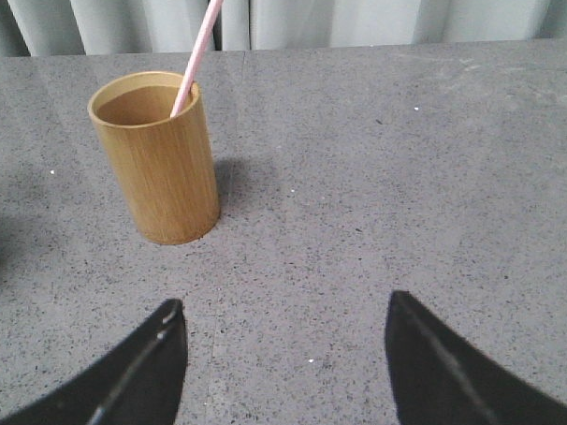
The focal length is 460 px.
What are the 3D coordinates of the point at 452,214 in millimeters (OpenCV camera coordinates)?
(157, 2, 431)

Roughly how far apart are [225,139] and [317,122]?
11.1 cm

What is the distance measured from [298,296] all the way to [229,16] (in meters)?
0.443

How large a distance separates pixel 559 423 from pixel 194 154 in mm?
318

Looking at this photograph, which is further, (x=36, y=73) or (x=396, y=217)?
(x=36, y=73)

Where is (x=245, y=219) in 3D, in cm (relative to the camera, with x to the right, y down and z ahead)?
(-3.6, 0.7, 43.4)

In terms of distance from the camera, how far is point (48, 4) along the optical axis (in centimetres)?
64.6

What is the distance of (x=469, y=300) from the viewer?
0.365 meters

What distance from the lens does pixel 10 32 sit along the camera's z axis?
2.200 ft

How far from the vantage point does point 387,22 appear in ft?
2.175

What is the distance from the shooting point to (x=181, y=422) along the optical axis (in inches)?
12.09

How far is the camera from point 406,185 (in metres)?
0.460

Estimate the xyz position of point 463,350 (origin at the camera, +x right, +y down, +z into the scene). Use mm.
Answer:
(33, 25, 85)

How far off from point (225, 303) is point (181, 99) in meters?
0.165

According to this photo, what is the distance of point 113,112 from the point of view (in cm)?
36.2

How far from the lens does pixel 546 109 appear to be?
54.4cm

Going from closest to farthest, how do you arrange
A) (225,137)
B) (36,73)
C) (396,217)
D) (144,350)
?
(144,350) → (396,217) → (225,137) → (36,73)

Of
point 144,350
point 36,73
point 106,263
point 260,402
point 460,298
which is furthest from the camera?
point 36,73

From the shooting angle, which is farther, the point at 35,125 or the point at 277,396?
the point at 35,125

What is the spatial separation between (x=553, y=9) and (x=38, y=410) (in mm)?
812

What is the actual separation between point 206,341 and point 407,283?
166mm

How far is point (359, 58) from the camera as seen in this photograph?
64.6 cm

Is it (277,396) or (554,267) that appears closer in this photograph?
(277,396)
